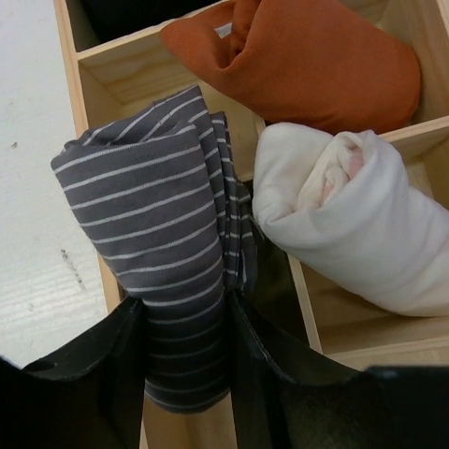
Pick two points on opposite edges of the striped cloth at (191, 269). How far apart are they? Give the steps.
Real size ≈ 8.1 cm
Edge pixels: (128, 118), (226, 352)
Size in pixels = sqrt((226 - 128)^2 + (352 - 118)^2) = 254 px
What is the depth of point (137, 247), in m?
0.106
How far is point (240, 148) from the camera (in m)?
0.186
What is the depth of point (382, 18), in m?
0.175
